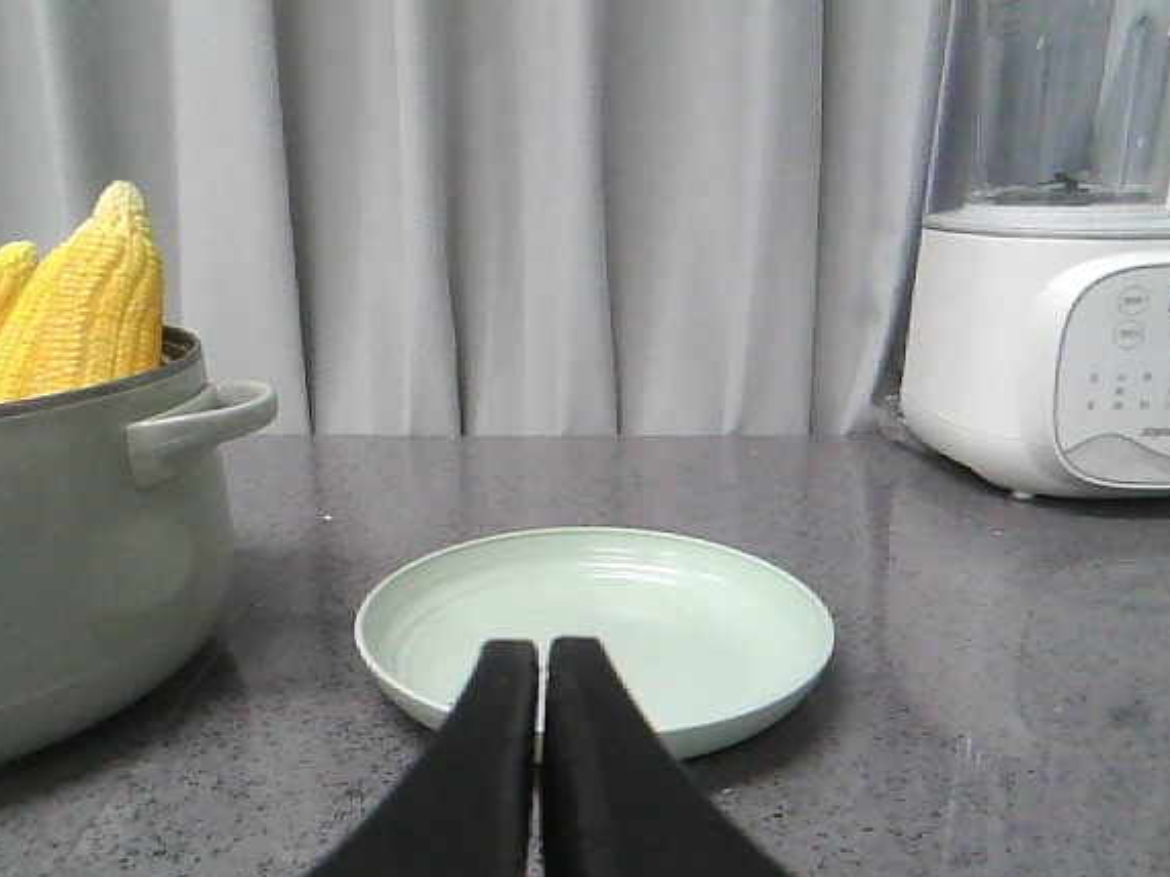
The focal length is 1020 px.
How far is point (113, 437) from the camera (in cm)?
36.0
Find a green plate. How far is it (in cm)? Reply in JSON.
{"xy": [689, 617], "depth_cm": 46.3}
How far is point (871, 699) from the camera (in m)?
0.412
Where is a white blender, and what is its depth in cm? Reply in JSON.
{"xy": [1068, 349], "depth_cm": 58.1}
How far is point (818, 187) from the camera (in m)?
0.765
